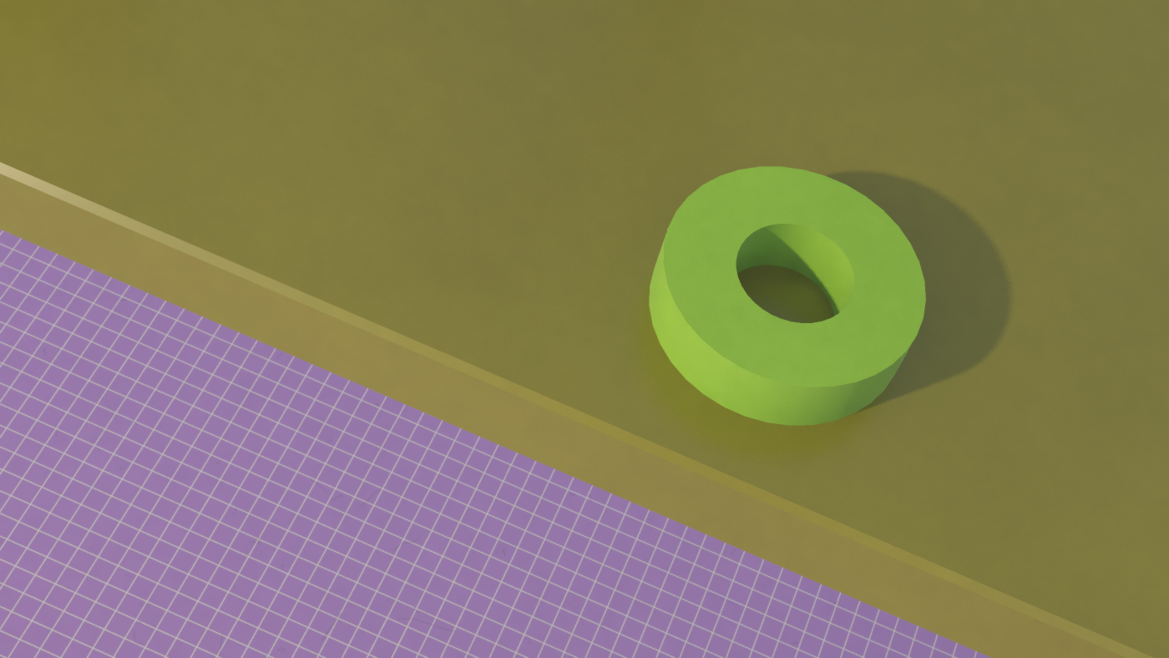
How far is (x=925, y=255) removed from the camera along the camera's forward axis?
0.540 metres

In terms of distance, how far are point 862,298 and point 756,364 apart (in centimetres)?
3.8

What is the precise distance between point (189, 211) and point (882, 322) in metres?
0.183

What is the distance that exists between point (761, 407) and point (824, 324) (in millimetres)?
27

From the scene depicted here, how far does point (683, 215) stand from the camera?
509mm

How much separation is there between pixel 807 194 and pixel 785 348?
5.2 centimetres

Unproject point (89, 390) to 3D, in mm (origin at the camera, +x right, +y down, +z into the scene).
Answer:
(-376, 47, 1462)

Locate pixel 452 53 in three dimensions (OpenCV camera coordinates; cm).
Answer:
(-3.8, -7.9, 55.3)

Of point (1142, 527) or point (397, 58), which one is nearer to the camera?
point (1142, 527)

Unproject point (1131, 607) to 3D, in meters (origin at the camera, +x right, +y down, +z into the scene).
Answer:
(0.138, 0.070, 0.488)

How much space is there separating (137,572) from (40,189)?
925mm

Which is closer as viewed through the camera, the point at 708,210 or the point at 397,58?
the point at 708,210

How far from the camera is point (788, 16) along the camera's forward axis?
1.916 ft

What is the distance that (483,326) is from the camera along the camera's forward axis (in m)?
0.502

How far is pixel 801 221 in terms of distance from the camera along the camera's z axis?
0.515m

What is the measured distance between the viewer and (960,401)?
0.514 m

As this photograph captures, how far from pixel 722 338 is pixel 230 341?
106.5 centimetres

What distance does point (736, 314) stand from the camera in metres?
0.494

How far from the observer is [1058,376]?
52.5 centimetres

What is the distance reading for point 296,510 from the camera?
143.5 centimetres
